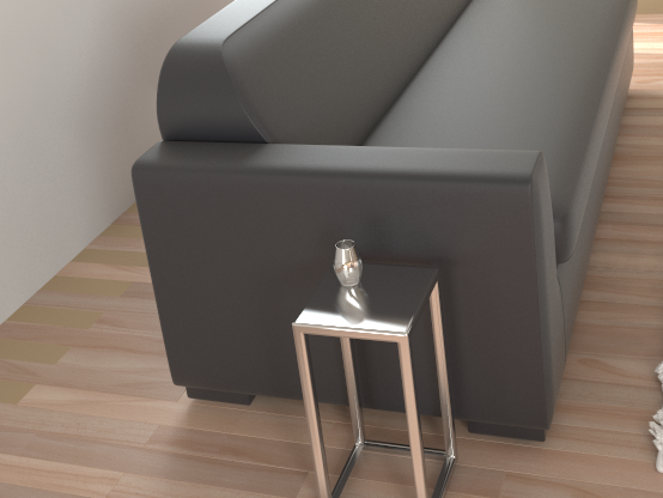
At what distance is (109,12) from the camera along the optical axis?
3500mm

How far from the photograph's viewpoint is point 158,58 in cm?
383

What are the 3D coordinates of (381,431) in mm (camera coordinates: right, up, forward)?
(113, -405, 2500)

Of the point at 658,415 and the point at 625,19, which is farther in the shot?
the point at 625,19

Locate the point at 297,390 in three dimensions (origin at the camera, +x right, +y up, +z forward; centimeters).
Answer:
(-8, -32, 251)

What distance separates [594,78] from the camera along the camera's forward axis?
2984mm

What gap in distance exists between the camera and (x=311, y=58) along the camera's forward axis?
105 inches

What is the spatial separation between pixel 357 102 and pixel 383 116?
15cm

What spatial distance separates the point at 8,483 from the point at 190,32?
1117mm

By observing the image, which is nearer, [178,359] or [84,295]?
[178,359]

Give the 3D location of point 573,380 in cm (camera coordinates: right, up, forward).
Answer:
(57, -30, 257)

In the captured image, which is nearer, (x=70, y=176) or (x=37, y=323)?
(x=37, y=323)

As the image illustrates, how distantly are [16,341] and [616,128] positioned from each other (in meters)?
1.99

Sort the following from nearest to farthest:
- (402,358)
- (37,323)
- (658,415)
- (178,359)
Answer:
(402,358) < (658,415) < (178,359) < (37,323)

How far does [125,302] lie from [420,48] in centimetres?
117

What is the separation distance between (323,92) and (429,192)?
615mm

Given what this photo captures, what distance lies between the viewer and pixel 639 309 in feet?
9.16

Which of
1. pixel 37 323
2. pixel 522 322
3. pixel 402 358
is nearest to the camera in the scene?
pixel 402 358

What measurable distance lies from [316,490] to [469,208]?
700 millimetres

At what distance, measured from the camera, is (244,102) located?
238cm

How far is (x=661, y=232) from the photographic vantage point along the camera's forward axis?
10.2ft

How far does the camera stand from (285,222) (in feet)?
7.51

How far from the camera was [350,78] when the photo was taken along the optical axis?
2779mm
